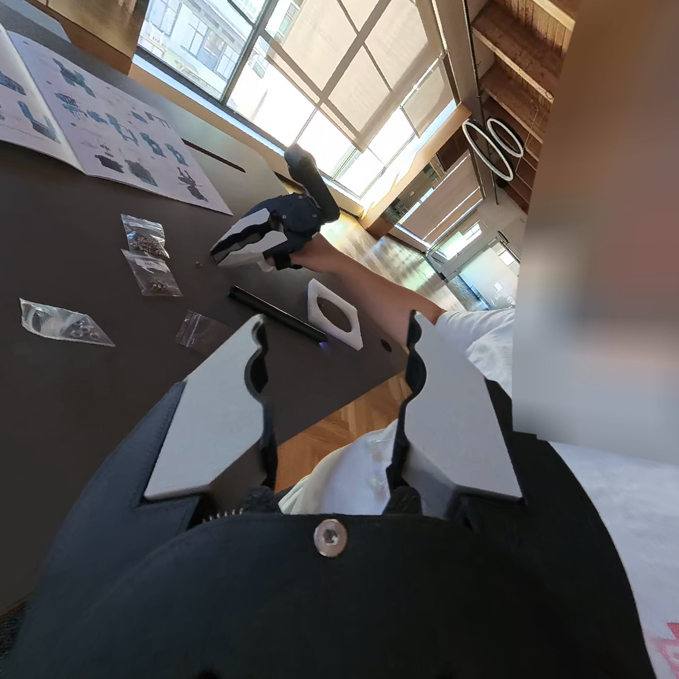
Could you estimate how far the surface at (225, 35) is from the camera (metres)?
approx. 2.922 m

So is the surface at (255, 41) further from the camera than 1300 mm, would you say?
yes

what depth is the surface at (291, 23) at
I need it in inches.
approx. 122.9 in

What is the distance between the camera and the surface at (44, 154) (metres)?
approx. 0.307 m

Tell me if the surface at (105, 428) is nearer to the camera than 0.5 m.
yes

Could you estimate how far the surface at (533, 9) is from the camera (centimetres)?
approx. 335.9 cm

